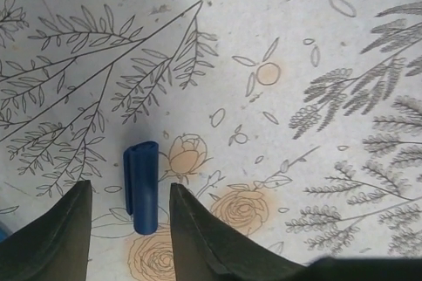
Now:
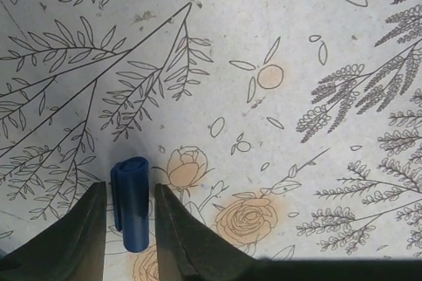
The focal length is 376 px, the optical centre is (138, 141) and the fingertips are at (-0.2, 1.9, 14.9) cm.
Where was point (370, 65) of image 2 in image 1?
[356, 70]
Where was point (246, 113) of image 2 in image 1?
[244, 107]
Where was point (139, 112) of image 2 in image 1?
[148, 97]
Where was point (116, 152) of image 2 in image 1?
[124, 134]
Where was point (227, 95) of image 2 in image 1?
[228, 88]
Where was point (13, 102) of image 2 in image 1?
[35, 79]
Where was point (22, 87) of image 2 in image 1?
[44, 65]
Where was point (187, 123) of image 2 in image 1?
[190, 112]
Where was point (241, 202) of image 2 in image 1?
[236, 194]
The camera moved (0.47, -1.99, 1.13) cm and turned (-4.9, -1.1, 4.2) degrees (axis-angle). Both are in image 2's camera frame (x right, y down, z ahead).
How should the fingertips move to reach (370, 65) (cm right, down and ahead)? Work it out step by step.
In image 1: (356, 70)
Lens distortion: small
Without the rotation = (356, 70) rotated by (4.9, 1.1, -4.2) degrees = (364, 18)
Disparity in y = 18 − 65 = -47 px
Pixels from centre = 18 − 141 = -123 px
Depth = (focal length × move down − pixels from centre × move ahead) / disparity = (376 × (-1.99) − (-123) × 1.13) / (-47) = (-748.24 − (-138.99)) / (-47) = -609.25 / (-47) = 13.0 cm
Right of the camera = (x − centre x) × depth / focal length = (370 − 138) × 13.0 / 376 = 8.0 cm
Down from the camera = (y − centre y) × depth / focal length = (65 − 141) × 13.0 / 376 = -2.6 cm
Offset = (right, down, depth) − fingertips = (8.0, -2.6, 13.0) − (-0.2, 1.9, 14.9) = (8.2, -4.5, -1.9) cm
Between the fingers? no
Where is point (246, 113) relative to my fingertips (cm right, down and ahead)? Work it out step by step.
In image 1: (244, 107)
Lens distortion: small
Without the rotation = (244, 107) rotated by (4.9, 1.1, -4.2) degrees = (249, 66)
Disparity in y = 66 − 113 = -47 px
Pixels from centre = 66 − 141 = -75 px
Depth = (focal length × move down − pixels from centre × move ahead) / disparity = (376 × (-1.99) − (-75) × 1.13) / (-47) = (-748.24 − (-84.75)) / (-47) = -663.49 / (-47) = 14.1 cm
Right of the camera = (x − centre x) × depth / focal length = (246 − 138) × 14.1 / 376 = 4.0 cm
Down from the camera = (y − centre y) × depth / focal length = (113 − 141) × 14.1 / 376 = -1.1 cm
Offset = (right, down, depth) − fingertips = (4.0, -1.1, 14.1) − (-0.2, 1.9, 14.9) = (4.2, -3.0, -0.8) cm
Between the fingers? no
